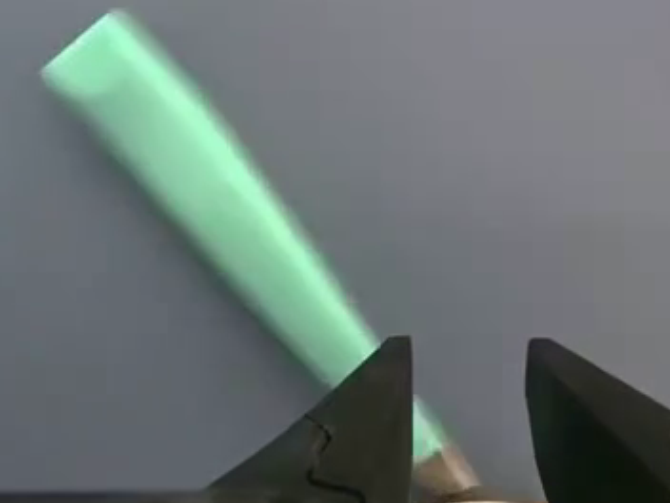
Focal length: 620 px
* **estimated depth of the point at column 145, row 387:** 149 millimetres.
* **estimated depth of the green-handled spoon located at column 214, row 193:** 137 millimetres.
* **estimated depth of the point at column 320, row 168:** 142 millimetres.
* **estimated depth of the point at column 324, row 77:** 139 millimetres.
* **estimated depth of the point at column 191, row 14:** 137 millimetres.
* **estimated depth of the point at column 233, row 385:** 149 millimetres.
